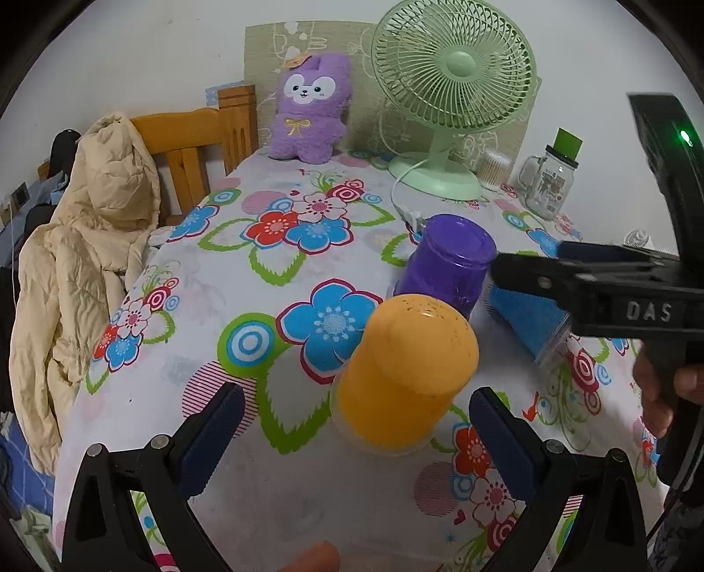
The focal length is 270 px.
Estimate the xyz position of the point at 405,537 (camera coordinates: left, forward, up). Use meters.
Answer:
(-0.030, 0.115, -0.136)

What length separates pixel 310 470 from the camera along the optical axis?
14.0 centimetres

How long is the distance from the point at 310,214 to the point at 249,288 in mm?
132

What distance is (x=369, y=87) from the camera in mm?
388

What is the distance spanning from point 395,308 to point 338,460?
10.0cm

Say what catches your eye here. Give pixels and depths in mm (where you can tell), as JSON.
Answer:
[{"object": "orange cup", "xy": [405, 374], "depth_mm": 102}, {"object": "purple cup", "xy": [449, 260], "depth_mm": 163}, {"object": "green fan", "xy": [453, 88], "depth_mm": 231}, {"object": "blue cup", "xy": [528, 321], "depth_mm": 185}, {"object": "beige jacket", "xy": [79, 247]}, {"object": "purple plush toy", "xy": [308, 106], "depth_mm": 347}]

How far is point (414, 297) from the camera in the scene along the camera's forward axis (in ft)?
0.417

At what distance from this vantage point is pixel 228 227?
28.0 centimetres

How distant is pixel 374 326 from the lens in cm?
11.5

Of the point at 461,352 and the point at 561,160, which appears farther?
the point at 561,160

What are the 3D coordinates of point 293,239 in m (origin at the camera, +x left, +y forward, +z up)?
(0.065, 0.274, 0.072)

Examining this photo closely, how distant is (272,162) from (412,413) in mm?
462

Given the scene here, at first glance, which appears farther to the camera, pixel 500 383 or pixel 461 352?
pixel 500 383

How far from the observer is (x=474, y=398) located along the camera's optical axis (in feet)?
0.341

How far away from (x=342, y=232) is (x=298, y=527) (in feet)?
0.893

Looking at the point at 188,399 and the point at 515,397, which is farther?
the point at 515,397

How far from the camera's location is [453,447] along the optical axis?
0.509ft

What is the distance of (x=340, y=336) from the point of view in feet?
0.669
